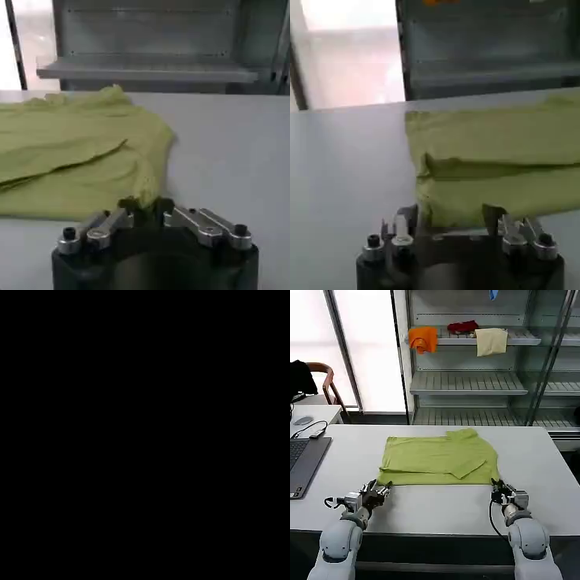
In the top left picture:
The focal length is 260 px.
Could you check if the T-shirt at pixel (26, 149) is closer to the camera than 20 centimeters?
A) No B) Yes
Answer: A)
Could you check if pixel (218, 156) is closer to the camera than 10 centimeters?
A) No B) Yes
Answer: A)
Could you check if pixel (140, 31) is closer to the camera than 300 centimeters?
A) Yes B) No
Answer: A)
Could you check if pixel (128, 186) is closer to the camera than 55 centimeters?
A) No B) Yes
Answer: B)
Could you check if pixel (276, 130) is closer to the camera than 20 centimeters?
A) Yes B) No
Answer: B)
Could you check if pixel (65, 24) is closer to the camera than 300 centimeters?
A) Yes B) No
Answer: A)
